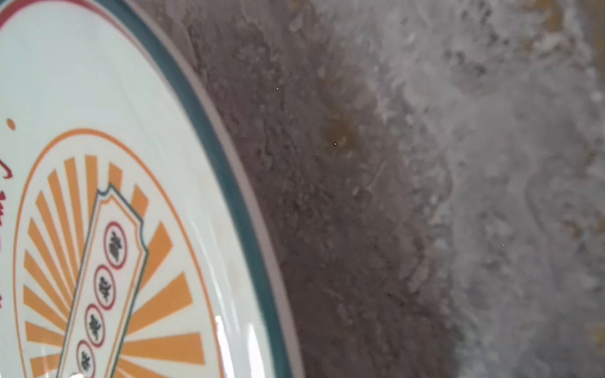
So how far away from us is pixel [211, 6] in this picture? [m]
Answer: 0.116
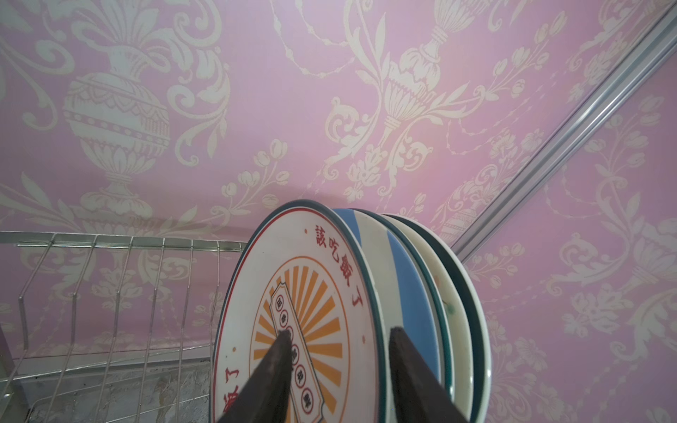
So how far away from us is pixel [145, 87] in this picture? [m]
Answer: 0.225
